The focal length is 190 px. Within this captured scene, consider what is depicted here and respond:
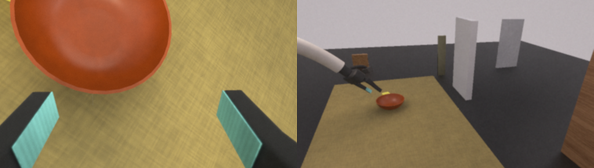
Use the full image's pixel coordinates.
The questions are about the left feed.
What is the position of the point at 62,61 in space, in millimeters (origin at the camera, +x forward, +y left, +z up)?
(186, 86, 22)

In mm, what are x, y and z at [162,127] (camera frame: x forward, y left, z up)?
(237, -18, -54)

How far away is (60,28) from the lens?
0.197m

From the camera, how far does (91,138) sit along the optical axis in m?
0.202

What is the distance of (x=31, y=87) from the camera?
0.185 meters

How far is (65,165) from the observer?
18.9 cm

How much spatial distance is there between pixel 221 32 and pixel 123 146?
22.2 cm

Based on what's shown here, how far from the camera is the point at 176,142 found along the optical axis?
0.793 ft

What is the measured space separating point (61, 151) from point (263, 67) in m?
0.325

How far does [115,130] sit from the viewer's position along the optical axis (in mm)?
213

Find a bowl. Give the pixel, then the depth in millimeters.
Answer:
(91, 23), 212 millimeters

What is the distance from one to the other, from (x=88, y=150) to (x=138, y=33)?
143 mm

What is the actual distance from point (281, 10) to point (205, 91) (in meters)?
0.254

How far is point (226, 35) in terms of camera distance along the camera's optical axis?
0.301 meters

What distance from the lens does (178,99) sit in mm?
251
